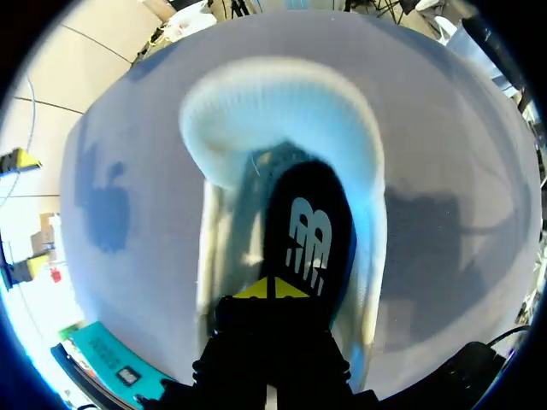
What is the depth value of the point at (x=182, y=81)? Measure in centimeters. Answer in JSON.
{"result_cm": 16.6}

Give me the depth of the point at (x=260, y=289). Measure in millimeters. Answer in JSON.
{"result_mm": 85}

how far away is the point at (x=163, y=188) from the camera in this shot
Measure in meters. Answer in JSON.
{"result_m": 0.172}

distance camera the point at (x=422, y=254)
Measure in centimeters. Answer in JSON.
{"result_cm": 12.1}

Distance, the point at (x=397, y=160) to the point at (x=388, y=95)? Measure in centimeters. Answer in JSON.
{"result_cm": 6.8}

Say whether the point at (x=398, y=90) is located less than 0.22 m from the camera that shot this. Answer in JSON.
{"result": true}

